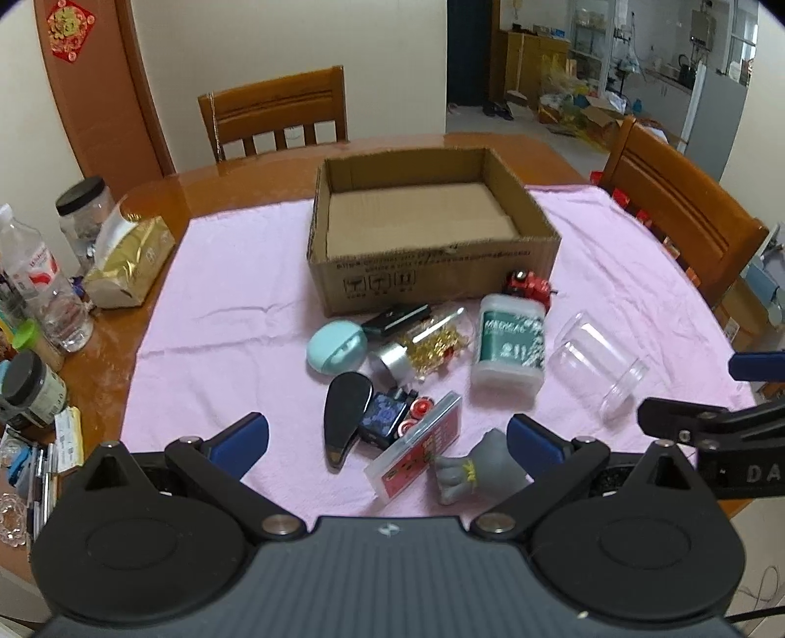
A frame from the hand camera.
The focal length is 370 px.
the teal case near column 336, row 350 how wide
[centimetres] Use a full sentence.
Measured across, the teal case near column 336, row 350 comes to 6 centimetres.
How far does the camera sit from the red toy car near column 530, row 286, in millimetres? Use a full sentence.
The red toy car near column 530, row 286 lies at roughly 332 millimetres from the camera.
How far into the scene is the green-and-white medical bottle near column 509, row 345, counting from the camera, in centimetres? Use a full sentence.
The depth of the green-and-white medical bottle near column 509, row 345 is 30 centimetres.
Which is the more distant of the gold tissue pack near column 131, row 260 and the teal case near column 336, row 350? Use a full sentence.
Between the gold tissue pack near column 131, row 260 and the teal case near column 336, row 350, the one lying at greater depth is the gold tissue pack.
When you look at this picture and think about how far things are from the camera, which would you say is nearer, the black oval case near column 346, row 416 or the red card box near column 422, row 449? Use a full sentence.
The nearer to the camera, of the black oval case near column 346, row 416 and the red card box near column 422, row 449, is the red card box.
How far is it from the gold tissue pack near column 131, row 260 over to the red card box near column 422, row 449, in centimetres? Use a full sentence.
From the gold tissue pack near column 131, row 260 to the red card box near column 422, row 449 it is 43 centimetres.
